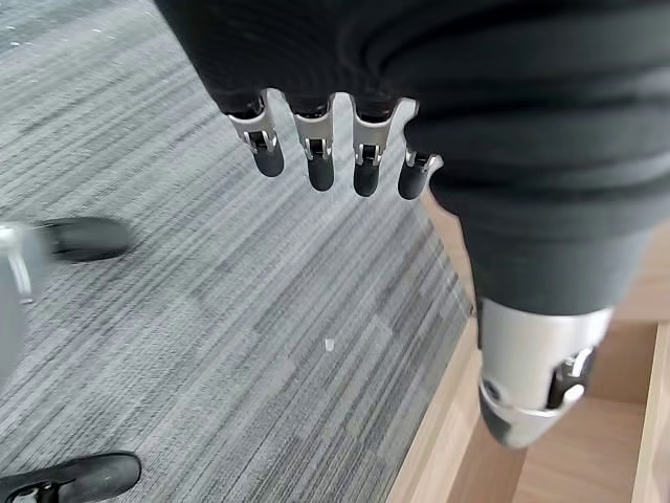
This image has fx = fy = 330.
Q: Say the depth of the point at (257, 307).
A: 65.1 cm
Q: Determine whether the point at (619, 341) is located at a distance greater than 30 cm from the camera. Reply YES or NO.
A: YES
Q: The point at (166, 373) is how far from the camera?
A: 55.7 cm
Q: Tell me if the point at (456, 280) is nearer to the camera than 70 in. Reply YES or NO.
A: YES
